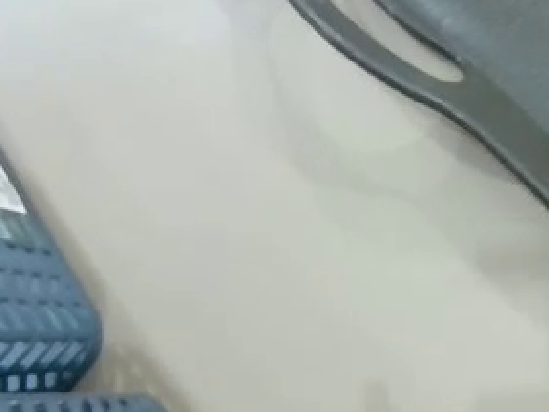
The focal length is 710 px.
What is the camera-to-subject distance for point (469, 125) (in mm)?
225

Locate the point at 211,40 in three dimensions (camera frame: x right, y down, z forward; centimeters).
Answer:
(-2.9, -7.3, 31.0)

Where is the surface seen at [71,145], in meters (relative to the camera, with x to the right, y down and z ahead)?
(-0.100, -0.030, 0.337)

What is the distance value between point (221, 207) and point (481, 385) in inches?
5.01

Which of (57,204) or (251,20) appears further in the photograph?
(57,204)

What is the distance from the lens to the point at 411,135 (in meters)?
0.264

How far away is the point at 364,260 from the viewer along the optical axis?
0.265 meters

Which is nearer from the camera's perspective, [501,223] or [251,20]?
[501,223]

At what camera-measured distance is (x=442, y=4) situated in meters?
0.261

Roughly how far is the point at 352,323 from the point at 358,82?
0.094 meters

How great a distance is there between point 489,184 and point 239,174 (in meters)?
0.103

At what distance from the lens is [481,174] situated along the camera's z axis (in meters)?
0.250

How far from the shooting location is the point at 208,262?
29.4 centimetres

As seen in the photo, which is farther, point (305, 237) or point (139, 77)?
point (139, 77)

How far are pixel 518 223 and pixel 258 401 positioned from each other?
0.123 metres

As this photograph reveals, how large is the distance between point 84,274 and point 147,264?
0.036 metres

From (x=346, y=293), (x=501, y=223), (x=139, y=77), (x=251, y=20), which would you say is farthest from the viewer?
(x=139, y=77)

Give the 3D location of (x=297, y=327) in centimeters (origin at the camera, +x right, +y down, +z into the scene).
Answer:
(0.9, 4.7, 27.3)

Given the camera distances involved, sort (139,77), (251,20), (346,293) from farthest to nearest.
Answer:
(139,77) → (251,20) → (346,293)

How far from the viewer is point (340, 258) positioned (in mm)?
269

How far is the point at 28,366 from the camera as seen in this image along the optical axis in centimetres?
27.2

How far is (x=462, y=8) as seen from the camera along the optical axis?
0.257 meters

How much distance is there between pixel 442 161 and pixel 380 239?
3.7 cm
